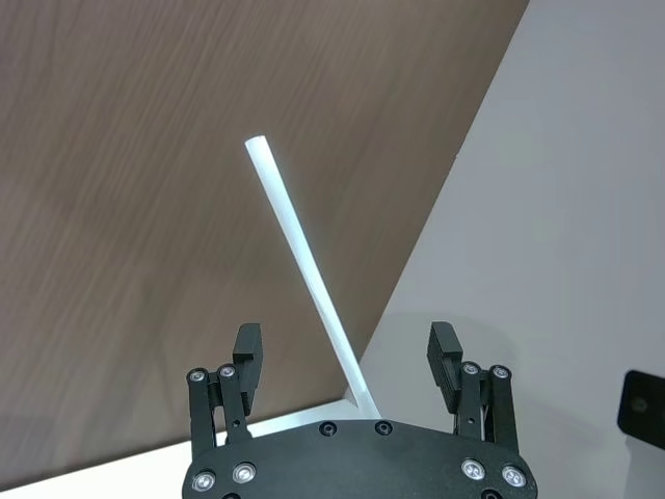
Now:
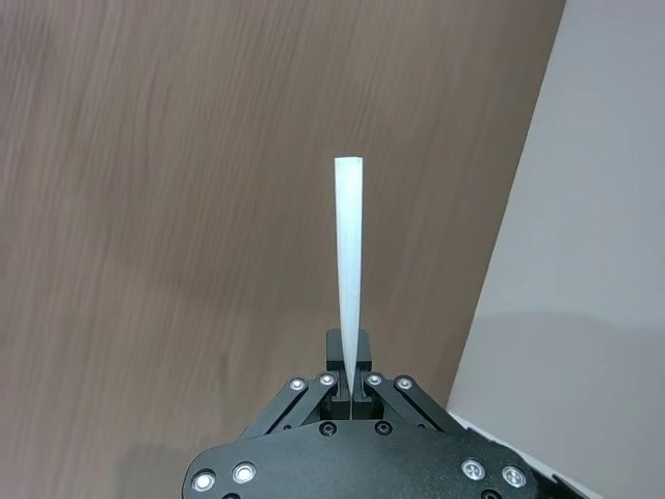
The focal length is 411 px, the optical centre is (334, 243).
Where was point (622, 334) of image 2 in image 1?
[535, 328]
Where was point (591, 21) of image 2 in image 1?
[545, 35]
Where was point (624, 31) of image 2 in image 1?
[572, 50]
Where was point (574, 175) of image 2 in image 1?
[512, 177]
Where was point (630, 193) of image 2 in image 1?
[558, 200]
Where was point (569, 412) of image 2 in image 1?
hidden
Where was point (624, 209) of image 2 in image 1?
[552, 214]
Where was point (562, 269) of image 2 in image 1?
[491, 265]
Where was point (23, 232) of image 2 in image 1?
out of view
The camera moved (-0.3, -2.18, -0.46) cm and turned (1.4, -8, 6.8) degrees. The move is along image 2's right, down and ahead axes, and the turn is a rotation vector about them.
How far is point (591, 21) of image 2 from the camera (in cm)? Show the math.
Match in image 1: (545, 35)
Lens distortion: small
Without the rotation = (545, 35) rotated by (-1.4, 8, -6.8) degrees = (591, 2)
Shift in y = 2 - 21 = -19 px
Pixels from centre = 2 - 243 = -241 px
Depth = (focal length * move down - pixels from centre * move ahead) / shift = (411 * (-2.18) - (-241) * (-0.46)) / (-19) = (-895.98 - 110.86) / (-19) = -1006.84 / (-19) = 53.0 cm
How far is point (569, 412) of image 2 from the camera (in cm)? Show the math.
Match in image 1: hidden, so can't triangulate
Depth by eye: about 53.1 cm
